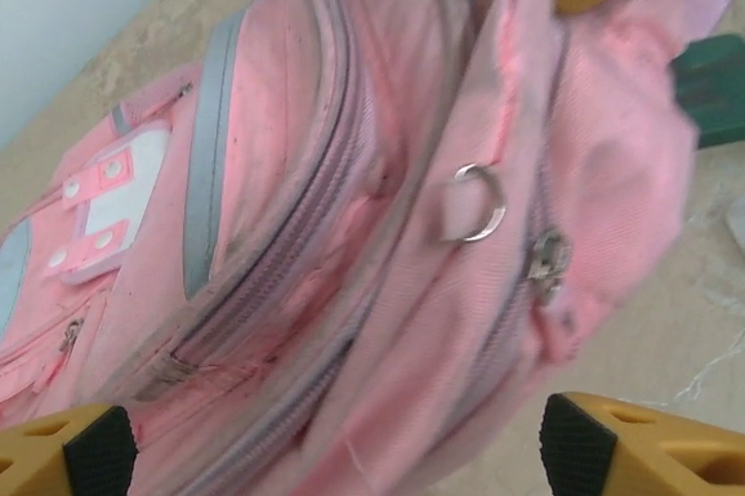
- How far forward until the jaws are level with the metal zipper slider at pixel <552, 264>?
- 3.5 centimetres
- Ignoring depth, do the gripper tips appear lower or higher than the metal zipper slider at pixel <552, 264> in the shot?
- lower
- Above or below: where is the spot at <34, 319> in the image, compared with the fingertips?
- above
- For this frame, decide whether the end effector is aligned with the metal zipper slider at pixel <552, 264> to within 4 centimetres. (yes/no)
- no
